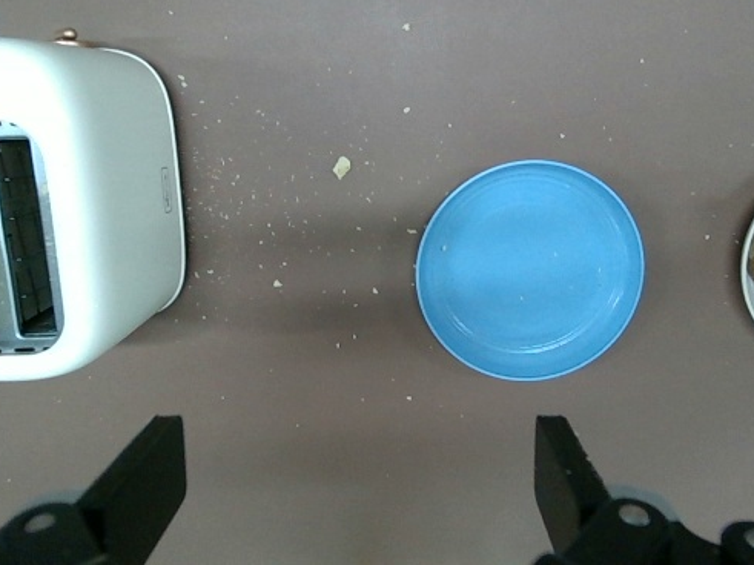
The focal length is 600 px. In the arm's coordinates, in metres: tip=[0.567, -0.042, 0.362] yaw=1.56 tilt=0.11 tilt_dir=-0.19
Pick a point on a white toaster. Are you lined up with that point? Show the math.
White toaster: pixel (62, 134)
Where the gripper would land: (395, 193)
Offset right in the image: about -0.200 m
Offset up in the image: about 0.069 m
Image right, in the arm's axes = (cos(yaw), sin(yaw)) = (cos(1.56), sin(1.56)) = (0.011, 1.000)
Image up, in the arm's axes = (-sin(yaw), cos(yaw)) = (-1.000, 0.011)
Move = offset right * image right + offset up * image up = -0.200 * (0.011, 1.000) + 0.069 * (-1.000, 0.011) = (-0.071, -0.199) m
New position = tip + move = (0.567, -0.042) + (-0.071, -0.199) = (0.496, -0.241) m
Distance to move = sqrt((-0.071)^2 + (-0.199)^2) = 0.211 m
Lined up (within 0.02 m)? 0.211 >= 0.02, so no
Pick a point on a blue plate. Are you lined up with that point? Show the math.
Blue plate: pixel (529, 269)
Where the gripper would land: (395, 193)
Offset right in the image: about 0.118 m
Offset up in the image: about -0.070 m
Image right, in the arm's axes = (cos(yaw), sin(yaw)) = (cos(1.56), sin(1.56)) = (0.011, 1.000)
Image up, in the arm's axes = (-sin(yaw), cos(yaw)) = (-1.000, 0.011)
Move = offset right * image right + offset up * image up = 0.118 * (0.011, 1.000) + (-0.070) * (-1.000, 0.011) = (0.071, 0.117) m
New position = tip + move = (0.567, -0.042) + (0.071, 0.117) = (0.638, 0.075) m
Distance to move = sqrt(0.071^2 + 0.117^2) = 0.137 m
Lined up (within 0.02 m)? 0.137 >= 0.02, so no
